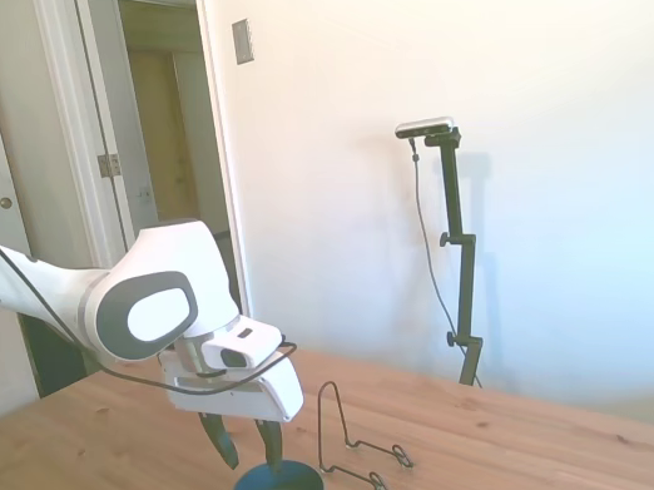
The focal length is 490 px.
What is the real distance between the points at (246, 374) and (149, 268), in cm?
16.1
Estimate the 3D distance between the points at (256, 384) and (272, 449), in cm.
9.7
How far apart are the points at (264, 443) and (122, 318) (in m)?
0.253
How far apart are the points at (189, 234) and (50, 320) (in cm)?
18.8
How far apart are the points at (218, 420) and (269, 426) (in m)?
0.090
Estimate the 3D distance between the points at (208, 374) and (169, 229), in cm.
18.0
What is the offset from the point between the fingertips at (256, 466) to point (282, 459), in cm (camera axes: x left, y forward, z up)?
-3.4, -2.4, 1.9
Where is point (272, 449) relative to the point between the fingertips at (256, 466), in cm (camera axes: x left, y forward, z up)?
-2.1, -4.8, 4.1
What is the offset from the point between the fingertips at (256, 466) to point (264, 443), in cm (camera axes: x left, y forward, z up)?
-1.2, -4.6, 4.8
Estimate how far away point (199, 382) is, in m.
0.625
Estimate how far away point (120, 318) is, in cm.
47.6
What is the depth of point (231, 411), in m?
0.609
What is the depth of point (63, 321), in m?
0.552
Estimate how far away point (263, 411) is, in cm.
57.5
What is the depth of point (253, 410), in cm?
58.4
